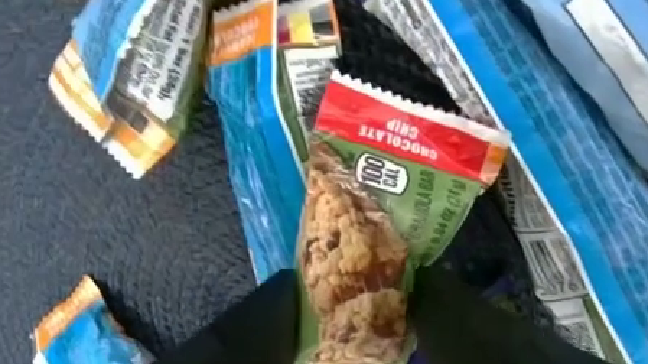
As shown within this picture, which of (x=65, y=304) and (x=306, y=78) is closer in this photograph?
(x=306, y=78)

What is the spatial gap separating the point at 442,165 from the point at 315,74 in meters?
0.036

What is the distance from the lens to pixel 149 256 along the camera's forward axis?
6.09 inches

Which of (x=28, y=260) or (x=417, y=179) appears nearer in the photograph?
(x=417, y=179)

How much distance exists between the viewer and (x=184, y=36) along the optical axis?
116 mm

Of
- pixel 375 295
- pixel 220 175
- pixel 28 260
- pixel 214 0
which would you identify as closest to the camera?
pixel 375 295

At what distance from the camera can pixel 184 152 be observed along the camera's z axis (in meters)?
0.144

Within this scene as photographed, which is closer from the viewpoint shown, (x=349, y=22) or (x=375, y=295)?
(x=375, y=295)

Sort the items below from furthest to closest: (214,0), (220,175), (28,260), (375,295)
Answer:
1. (28,260)
2. (220,175)
3. (214,0)
4. (375,295)

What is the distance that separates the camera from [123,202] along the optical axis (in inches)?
6.02

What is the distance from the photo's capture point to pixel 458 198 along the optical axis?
0.099 meters

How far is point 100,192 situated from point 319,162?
0.091 metres

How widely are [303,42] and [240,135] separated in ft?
0.090

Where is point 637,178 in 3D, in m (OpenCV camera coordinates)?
(0.068, -0.001, 0.102)

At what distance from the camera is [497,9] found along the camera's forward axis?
0.320 ft

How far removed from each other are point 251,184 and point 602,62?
0.082 m

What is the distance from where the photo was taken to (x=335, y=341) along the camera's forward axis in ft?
0.315

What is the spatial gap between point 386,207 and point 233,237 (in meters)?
0.064

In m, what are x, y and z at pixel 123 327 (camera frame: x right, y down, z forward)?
(-0.071, 0.052, 0.161)

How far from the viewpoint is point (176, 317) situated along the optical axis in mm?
157

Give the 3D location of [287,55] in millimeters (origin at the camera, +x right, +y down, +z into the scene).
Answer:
(-9, -30, 112)

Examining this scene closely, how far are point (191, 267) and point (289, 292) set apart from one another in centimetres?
7.3

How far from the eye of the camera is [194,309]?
15.5 cm
